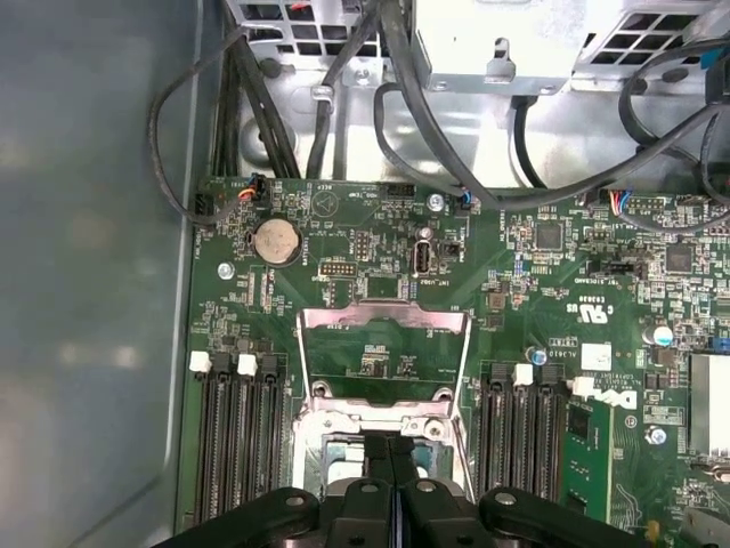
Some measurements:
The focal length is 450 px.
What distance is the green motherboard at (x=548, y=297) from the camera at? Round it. 20 cm
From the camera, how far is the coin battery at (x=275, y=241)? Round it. 20 cm
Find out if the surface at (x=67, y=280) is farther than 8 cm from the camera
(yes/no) Yes
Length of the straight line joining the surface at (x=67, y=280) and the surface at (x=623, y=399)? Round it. 22 cm
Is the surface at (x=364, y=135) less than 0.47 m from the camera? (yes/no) Yes
